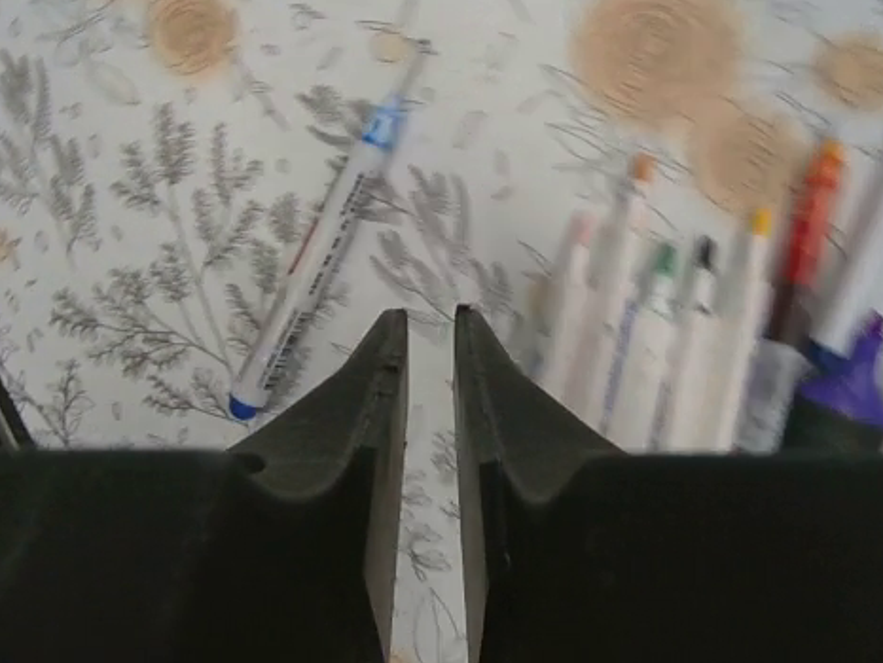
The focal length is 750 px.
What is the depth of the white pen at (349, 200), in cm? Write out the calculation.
Actual size: about 13.1 cm
Endpoints: (237, 419), (429, 45)
Size in pixels = sqrt((429 - 237)^2 + (419 - 45)^2) = 420 px
Distance = focal length * actual size / size in pixels = 750 * 13.1 / 420 = 23.4 cm
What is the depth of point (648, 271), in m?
0.209
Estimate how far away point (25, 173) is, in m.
0.243
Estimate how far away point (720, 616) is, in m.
0.031
